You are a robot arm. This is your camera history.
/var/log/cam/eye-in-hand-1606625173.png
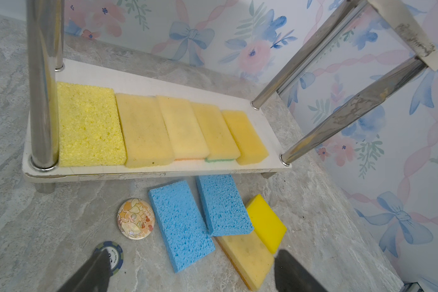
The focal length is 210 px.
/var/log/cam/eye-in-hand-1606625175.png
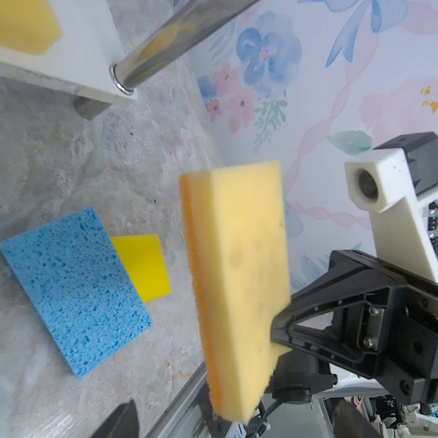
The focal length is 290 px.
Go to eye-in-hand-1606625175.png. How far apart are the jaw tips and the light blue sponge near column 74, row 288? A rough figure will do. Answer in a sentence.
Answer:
Distance is 212 millimeters.
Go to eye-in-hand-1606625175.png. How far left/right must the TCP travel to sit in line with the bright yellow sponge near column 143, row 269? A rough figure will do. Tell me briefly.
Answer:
Approximately 99 millimeters to the left.
